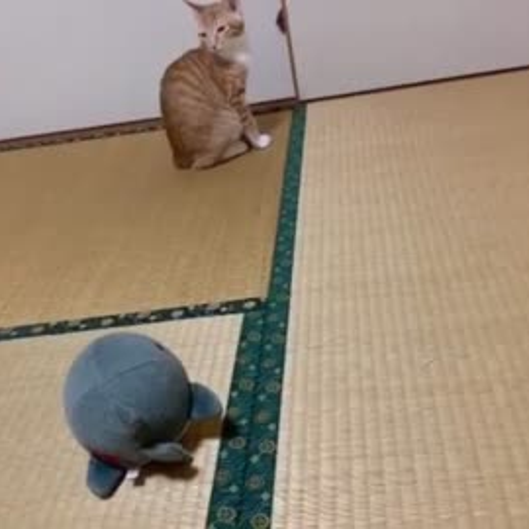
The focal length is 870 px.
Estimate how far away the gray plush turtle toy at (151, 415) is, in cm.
124.3
